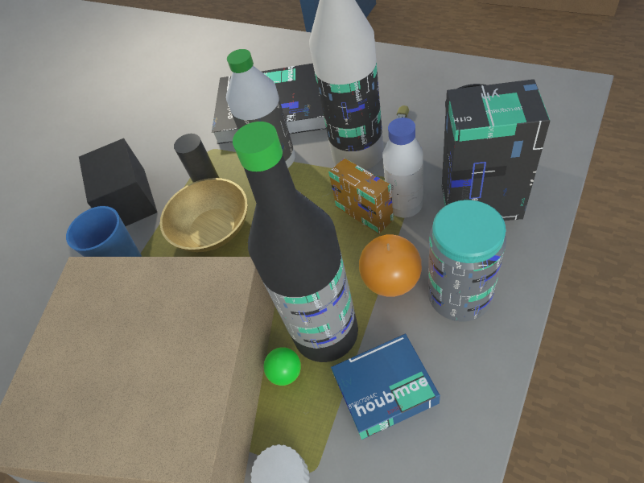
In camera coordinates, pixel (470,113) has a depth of 20 inches.
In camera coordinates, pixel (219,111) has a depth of 31 inches.
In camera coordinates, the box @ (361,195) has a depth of 23 inches.
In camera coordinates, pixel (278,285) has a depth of 16 inches.
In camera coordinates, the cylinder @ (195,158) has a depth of 26 inches.
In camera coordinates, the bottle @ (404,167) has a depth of 22 inches.
